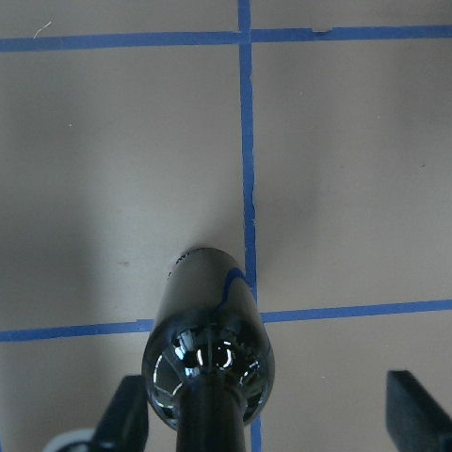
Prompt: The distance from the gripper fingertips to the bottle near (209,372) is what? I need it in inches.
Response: 2.3

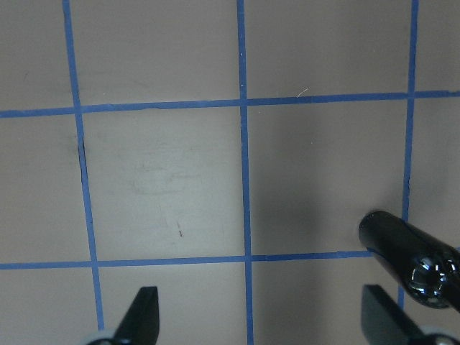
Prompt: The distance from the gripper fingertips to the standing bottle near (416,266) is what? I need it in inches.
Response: 10.7

